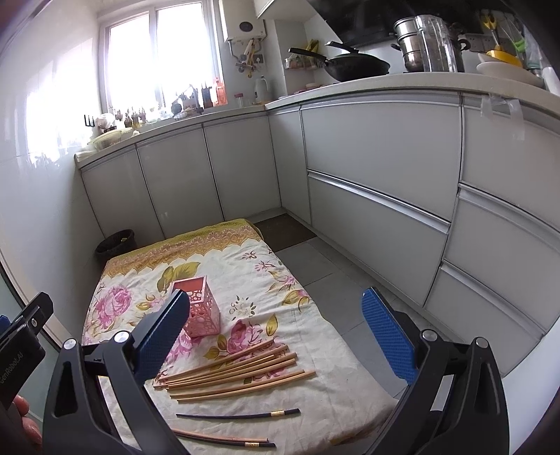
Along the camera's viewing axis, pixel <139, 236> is 1146 millimeters out.
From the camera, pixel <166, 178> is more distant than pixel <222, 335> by 716 millimeters.
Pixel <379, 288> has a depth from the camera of 811 millimeters.
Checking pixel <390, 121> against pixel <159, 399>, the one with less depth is pixel <159, 399>.
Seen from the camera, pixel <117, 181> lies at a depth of 968 millimeters.
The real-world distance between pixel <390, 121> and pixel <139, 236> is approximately 1384 millimeters.
